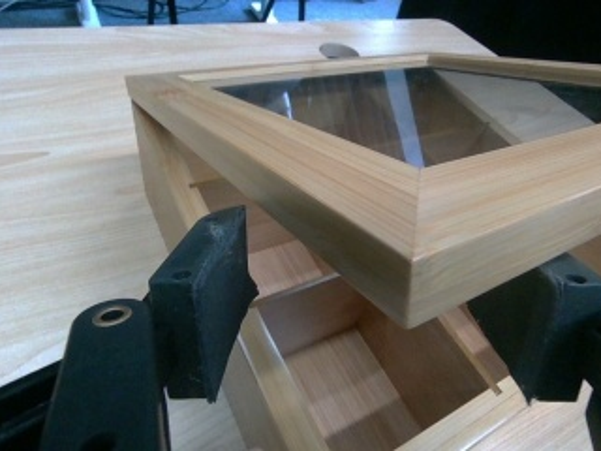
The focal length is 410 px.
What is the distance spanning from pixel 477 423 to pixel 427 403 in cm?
5.2

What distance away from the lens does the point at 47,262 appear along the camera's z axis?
24.1 centimetres

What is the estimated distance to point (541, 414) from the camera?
0.219 m

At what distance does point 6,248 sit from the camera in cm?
24.3

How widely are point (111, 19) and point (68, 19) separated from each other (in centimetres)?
15.3

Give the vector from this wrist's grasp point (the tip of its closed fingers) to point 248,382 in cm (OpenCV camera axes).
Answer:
(-3.4, 4.9, 3.6)

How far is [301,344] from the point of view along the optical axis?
0.712ft

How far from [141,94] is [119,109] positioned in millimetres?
156

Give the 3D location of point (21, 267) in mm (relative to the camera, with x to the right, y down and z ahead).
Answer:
(-157, 24, 237)

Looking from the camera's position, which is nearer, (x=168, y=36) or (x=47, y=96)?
(x=47, y=96)

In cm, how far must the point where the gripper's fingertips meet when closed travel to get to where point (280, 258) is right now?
15.1

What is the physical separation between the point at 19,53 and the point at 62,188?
18.9cm

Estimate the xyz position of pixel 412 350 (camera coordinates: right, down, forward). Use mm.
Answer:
(53, 60, 192)

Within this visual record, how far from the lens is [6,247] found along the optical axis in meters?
0.244

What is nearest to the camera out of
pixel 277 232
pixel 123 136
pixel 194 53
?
pixel 277 232

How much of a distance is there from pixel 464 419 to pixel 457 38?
584 mm

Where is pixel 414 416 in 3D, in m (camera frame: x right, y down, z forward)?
(0.058, 0.097, 0.204)

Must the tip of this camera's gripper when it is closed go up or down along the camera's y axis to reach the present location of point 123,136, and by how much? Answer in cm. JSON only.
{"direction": "up", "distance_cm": 7.7}

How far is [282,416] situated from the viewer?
5.15 inches

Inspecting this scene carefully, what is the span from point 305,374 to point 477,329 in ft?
0.365

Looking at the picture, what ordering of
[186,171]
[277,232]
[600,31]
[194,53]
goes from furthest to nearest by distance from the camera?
[600,31], [194,53], [277,232], [186,171]

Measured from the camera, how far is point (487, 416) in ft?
0.469

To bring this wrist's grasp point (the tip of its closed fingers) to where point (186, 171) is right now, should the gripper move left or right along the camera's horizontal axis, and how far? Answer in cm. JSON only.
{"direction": "left", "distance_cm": 7.0}

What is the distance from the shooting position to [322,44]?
496mm

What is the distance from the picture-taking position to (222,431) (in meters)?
0.194

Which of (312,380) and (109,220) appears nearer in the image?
(312,380)
